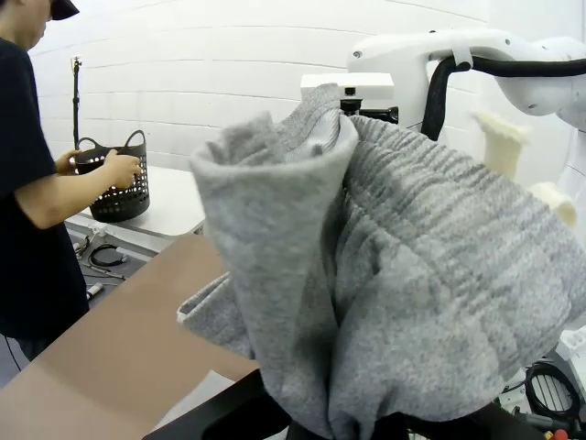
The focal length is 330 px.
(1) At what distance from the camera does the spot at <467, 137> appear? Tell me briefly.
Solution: Around 1.49 m.
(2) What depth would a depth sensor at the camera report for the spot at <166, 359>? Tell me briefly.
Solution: The camera is 0.50 m from the spot at <166, 359>.
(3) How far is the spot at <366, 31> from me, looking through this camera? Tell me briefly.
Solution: About 1.45 m from the camera.
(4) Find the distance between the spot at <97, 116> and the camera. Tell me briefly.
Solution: Close to 1.97 m.
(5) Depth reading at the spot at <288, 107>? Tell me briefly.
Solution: 1.67 m.
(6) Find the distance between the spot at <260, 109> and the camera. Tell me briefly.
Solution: The spot at <260, 109> sits about 1.71 m away.
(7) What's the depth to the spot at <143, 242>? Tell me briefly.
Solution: It's about 2.08 m away.
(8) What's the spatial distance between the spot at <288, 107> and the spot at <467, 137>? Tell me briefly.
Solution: Somewhere around 0.95 m.
